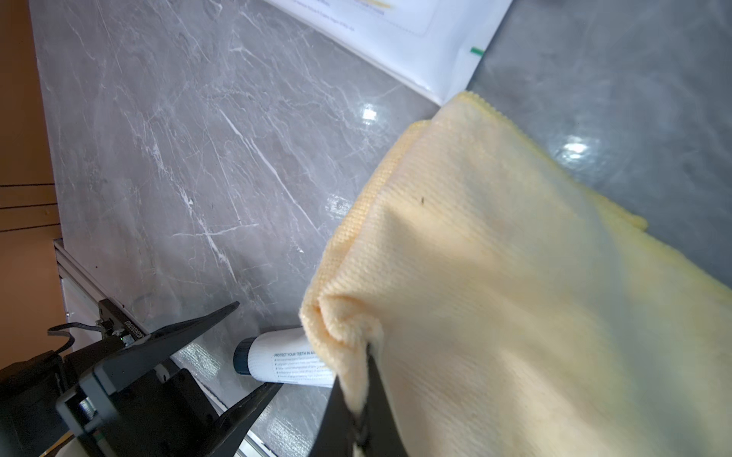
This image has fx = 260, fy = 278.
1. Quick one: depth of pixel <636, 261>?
3.8in.
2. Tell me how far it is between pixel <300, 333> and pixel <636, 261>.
7.2in.
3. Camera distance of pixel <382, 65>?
5.4in.
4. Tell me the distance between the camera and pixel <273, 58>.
6.9in.
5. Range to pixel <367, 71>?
5.7in.
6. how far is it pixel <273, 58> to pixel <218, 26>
2.5in.
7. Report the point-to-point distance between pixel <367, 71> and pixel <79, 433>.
10.8in.
